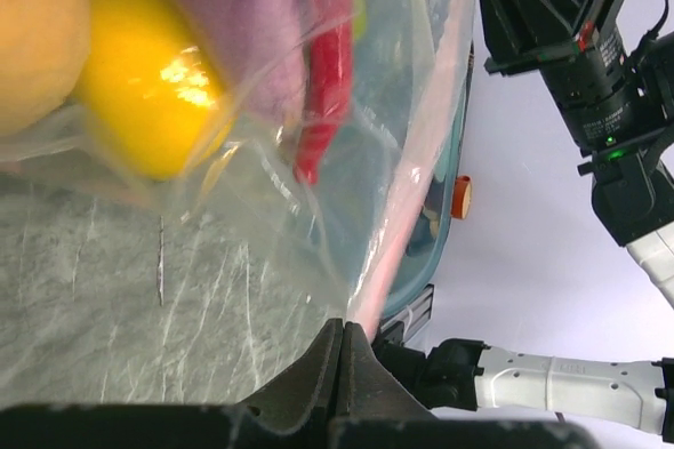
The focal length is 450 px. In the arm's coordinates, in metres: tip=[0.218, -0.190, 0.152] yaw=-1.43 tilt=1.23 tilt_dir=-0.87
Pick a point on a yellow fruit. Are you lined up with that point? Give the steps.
Yellow fruit: pixel (151, 88)
Where the gripper would land if lowered straight down: (60, 269)
Offset right in the picture ≈ -0.002 m
Offset up in the picture ≈ 0.076 m
Picture right, in the arm's axes = (cos(yaw), sin(yaw)) = (cos(-1.43), sin(-1.43)) = (0.140, -0.990)
Picture up, in the arm's axes = (-sin(yaw), cos(yaw)) = (0.990, 0.140)
Move = offset right × picture right + offset up × picture up = -0.002 × (0.140, -0.990) + 0.076 × (0.990, 0.140) = (0.075, 0.013) m
Goal = tip + move = (0.218, -0.190) + (0.075, 0.013) = (0.293, -0.177) m
Length of the move = √(0.075² + 0.013²) = 0.076 m
Lined up (within 0.02 m)? 0.076 ≥ 0.02, so no
